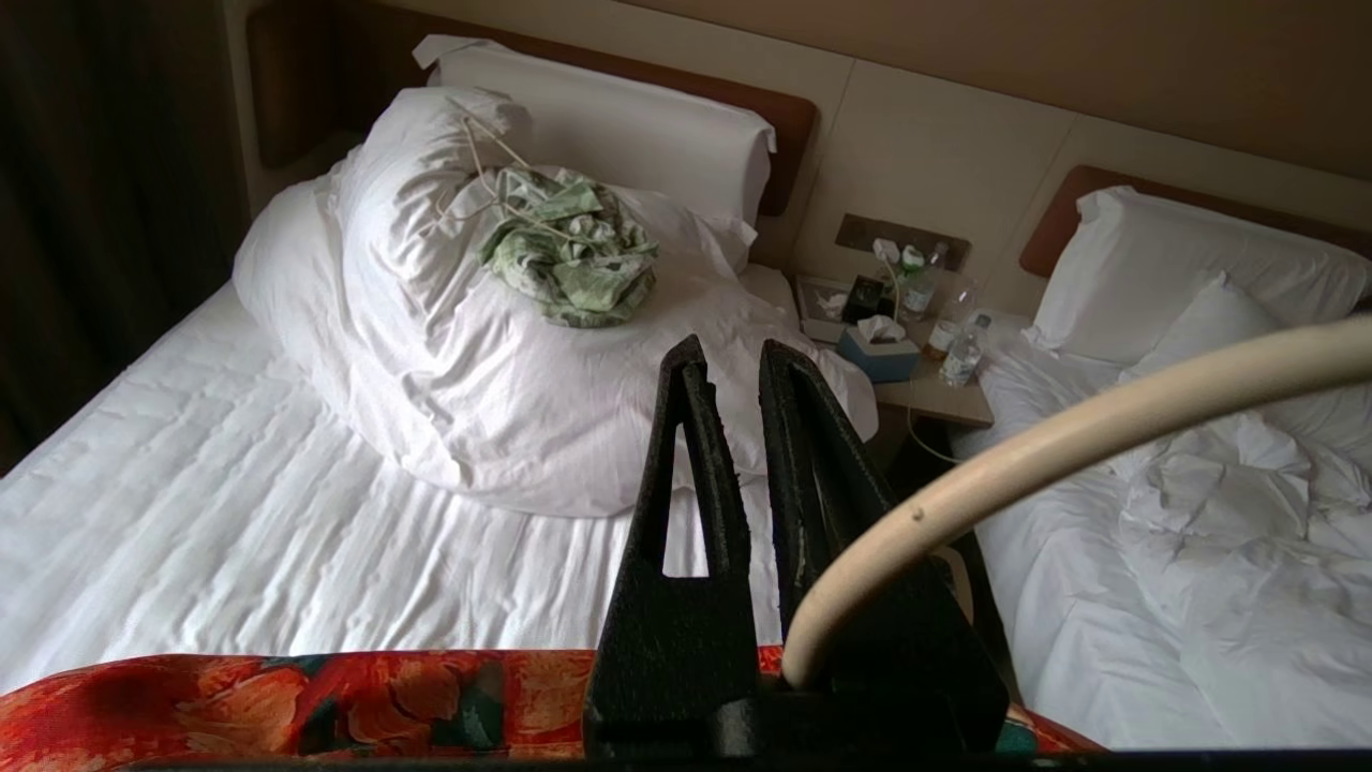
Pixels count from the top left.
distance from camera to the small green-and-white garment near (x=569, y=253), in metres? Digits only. 1.007
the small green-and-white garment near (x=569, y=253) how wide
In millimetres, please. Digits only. 287
